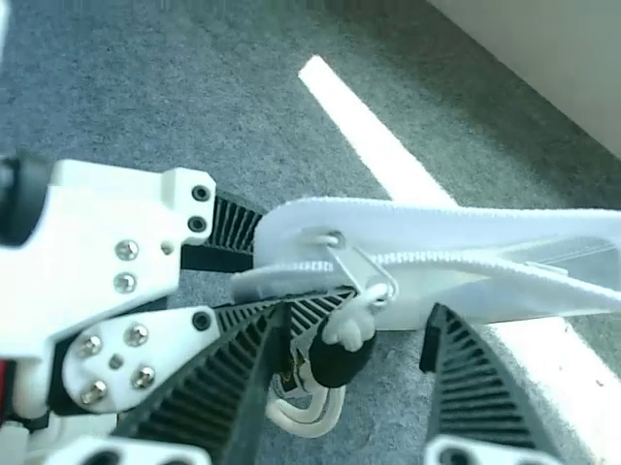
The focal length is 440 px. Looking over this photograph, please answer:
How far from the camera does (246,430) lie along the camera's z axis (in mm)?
91

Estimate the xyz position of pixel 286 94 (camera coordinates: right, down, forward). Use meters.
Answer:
(-0.036, -0.141, 0.445)

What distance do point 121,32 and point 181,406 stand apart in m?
0.495

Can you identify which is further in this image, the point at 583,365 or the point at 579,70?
the point at 579,70

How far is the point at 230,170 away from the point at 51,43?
0.827 feet

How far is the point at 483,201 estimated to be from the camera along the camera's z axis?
1.303 ft

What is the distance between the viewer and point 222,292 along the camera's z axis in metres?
0.321

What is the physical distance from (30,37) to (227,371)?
0.511m

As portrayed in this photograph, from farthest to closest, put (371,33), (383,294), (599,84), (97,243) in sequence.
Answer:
(371,33)
(599,84)
(383,294)
(97,243)

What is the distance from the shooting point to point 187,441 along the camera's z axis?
80 millimetres

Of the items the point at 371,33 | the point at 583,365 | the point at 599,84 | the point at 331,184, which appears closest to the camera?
the point at 583,365

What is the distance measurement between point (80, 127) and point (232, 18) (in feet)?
0.721

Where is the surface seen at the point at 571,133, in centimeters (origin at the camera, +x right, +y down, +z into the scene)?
(26.1, -10.5, 46.2)

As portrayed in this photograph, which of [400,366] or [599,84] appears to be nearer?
[400,366]

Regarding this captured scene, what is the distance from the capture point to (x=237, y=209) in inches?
5.71

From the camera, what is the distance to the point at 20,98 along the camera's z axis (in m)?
0.404

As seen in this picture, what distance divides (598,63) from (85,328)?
1.645 feet

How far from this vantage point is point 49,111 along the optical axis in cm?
39.8

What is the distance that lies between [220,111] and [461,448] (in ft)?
1.304

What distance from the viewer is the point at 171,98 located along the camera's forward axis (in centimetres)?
42.4

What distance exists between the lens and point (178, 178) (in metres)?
0.128

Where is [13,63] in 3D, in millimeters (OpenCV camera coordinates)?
(-304, -167, 429)

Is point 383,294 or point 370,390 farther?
point 370,390
